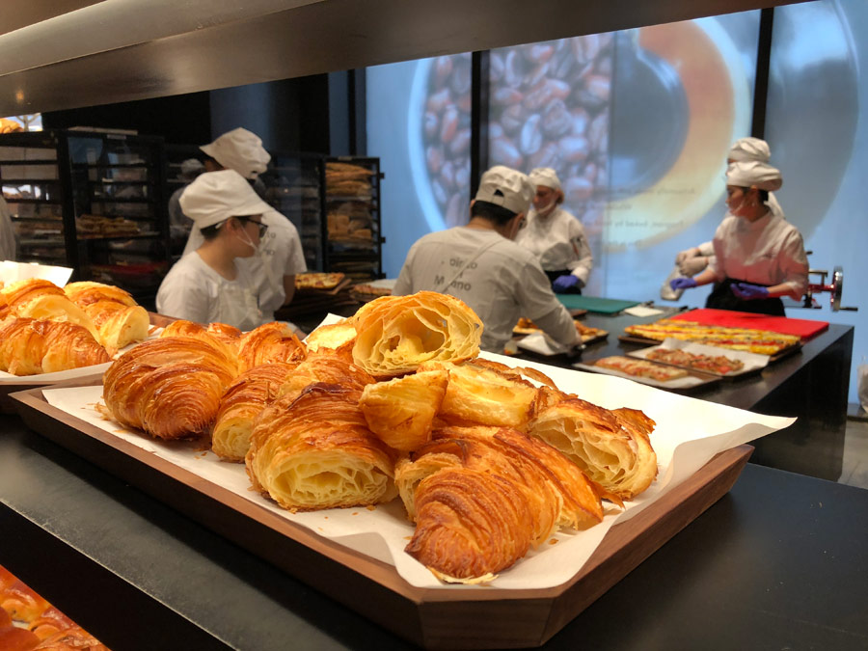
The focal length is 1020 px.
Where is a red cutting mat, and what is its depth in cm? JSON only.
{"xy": [755, 321], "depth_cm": 341.7}
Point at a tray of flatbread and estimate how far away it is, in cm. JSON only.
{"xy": [715, 338], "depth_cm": 310.5}
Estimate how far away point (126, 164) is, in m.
3.847
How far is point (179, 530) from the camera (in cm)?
125.9
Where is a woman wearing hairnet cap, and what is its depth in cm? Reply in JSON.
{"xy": [218, 255], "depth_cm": 307.3}
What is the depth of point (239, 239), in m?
3.077
